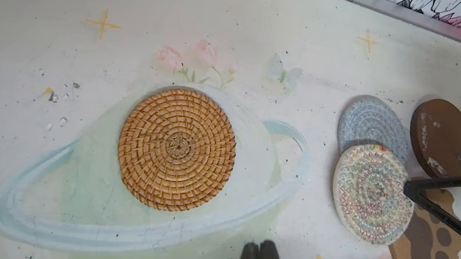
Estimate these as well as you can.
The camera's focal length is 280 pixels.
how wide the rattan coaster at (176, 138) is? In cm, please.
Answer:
Probably around 10.5 cm.
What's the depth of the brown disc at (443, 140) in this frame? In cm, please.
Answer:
About 38.6 cm from the camera.
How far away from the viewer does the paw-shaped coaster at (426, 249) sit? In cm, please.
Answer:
About 33.7 cm.
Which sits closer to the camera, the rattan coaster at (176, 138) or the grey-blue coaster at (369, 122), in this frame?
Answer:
The closer one is the rattan coaster.
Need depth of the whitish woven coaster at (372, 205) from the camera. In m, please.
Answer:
Approximately 0.320 m.
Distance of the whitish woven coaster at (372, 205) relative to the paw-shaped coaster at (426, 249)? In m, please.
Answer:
Just about 0.091 m.
